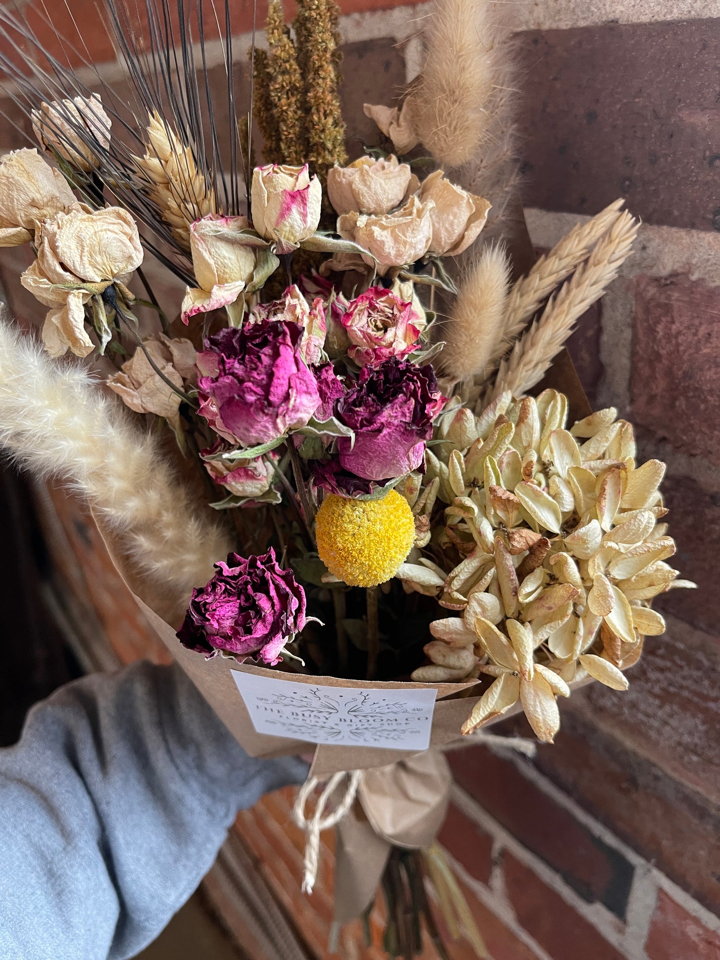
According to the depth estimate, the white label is 32.1 centimeters from the camera.
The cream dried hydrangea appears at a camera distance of 29.2 centimeters.
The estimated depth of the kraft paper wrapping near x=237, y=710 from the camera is 35.2 centimeters.
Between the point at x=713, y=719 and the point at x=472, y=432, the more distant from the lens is the point at x=713, y=719.
